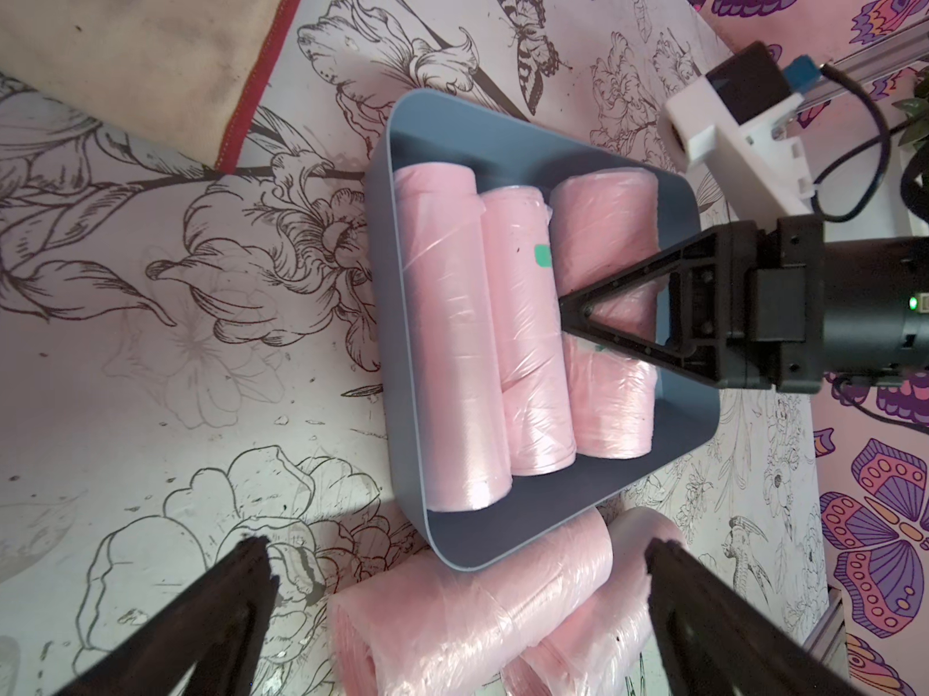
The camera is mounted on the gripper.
Question: How much more must the gripper move forward for its fingers to be level with the pink roll at (428, 627) (centimeters)?
Answer: 1.9cm.

Question: distance gripper fingertips→the blue box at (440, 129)?
A: 10.7cm
B: 6.9cm
C: 16.6cm
Answer: C

Question: Alignment to the pink roll at (428, 627), two components please: lateral and vertical.
A: 1.3cm to the left, then 6.0cm down
B: 1.3cm to the left, then 6.0cm up
Answer: A

